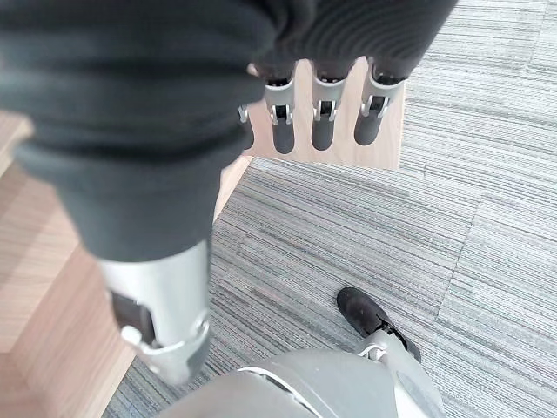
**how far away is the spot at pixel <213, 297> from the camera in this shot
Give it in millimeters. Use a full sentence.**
The spot at pixel <213, 297> sits 636 mm from the camera.

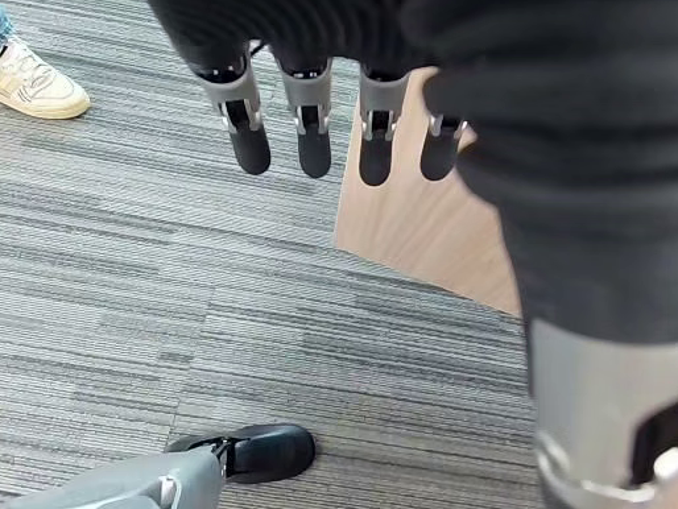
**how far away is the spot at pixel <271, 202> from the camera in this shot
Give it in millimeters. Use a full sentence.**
The spot at pixel <271, 202> sits 672 mm from the camera.

